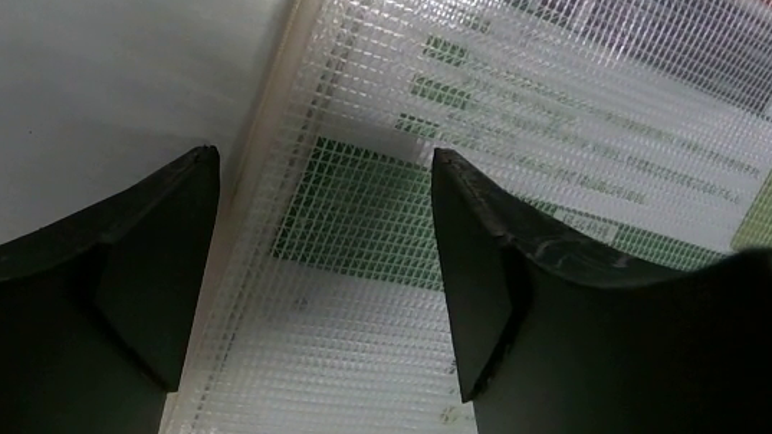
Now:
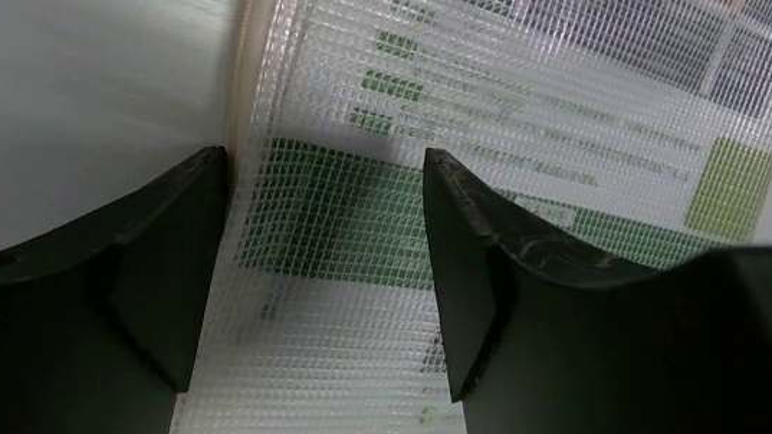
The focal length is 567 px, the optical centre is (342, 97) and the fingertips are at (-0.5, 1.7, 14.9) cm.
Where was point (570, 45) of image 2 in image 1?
[628, 59]
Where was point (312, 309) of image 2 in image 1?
[341, 304]
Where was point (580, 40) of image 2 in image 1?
[640, 55]
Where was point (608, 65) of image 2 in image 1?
[667, 81]
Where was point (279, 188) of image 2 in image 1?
[315, 187]
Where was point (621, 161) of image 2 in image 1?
[670, 180]
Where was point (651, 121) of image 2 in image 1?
[707, 140]
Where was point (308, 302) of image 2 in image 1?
[338, 297]
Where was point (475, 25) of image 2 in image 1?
[530, 34]
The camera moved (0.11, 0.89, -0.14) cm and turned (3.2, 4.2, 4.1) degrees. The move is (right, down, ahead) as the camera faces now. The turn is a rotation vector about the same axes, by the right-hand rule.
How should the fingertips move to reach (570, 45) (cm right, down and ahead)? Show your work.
Same point in image 1: (628, 59)
Lens distortion: small
With the camera's turn undone = (628, 59) rotated by (-3.2, -4.2, -4.1) degrees = (575, 73)
Shift in y = 73 - 45 = 28 px
Pixels from centre = 73 - 97 = -24 px
Depth = (focal length · move down - pixels from centre · move ahead) / shift = (567 · 0.89 - (-24) · (-0.14)) / 28 = (504.63 - 3.36) / 28 = 501.27 / 28 = 17.9 cm
Right of the camera = (x - centre x) · depth / focal length = (570 - 342) · 17.9 / 567 = 7.2 cm
Down from the camera = (y - centre y) · depth / focal length = (45 - 97) · 17.9 / 567 = -1.6 cm
Offset = (right, down, depth) - fingertips = (7.2, -1.6, 17.9) - (-0.5, 1.7, 14.9) = (7.7, -3.3, 3.0) cm
Between the fingers? no
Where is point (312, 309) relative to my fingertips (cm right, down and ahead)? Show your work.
Same point in image 1: (341, 304)
Lens distortion: small
With the camera's turn undone = (341, 304) rotated by (-3.2, -4.2, -4.1) degrees = (315, 342)
Shift in y = 342 - 309 = 33 px
Pixels from centre = 342 - 97 = 245 px
Depth = (focal length · move down - pixels from centre · move ahead) / shift = (567 · 0.89 - 245 · (-0.14)) / 33 = (504.63 - (-34.3)) / 33 = 538.93 / 33 = 16.3 cm
Right of the camera = (x - centre x) · depth / focal length = (312 - 342) · 16.3 / 567 = -0.9 cm
Down from the camera = (y - centre y) · depth / focal length = (309 - 97) · 16.3 / 567 = 6.1 cm
Offset = (right, down, depth) - fingertips = (-0.9, 6.1, 16.3) - (-0.5, 1.7, 14.9) = (-0.4, 4.4, 1.4) cm
Between the fingers? no
